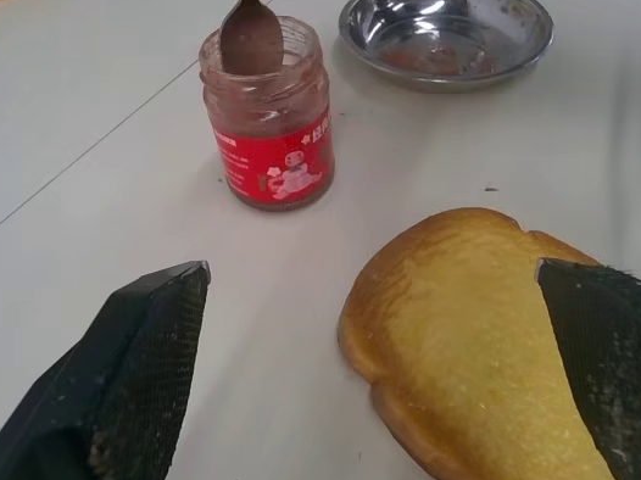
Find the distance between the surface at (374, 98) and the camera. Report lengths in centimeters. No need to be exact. roughly 30 cm
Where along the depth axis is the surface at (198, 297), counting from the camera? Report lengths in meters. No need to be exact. roughly 0.09 m
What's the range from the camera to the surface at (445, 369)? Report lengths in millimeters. roughly 170 mm
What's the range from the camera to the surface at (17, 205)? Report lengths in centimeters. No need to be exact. roughly 27 cm
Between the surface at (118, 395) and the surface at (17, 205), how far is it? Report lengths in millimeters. roughly 250 mm
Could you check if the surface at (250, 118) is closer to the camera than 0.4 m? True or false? true
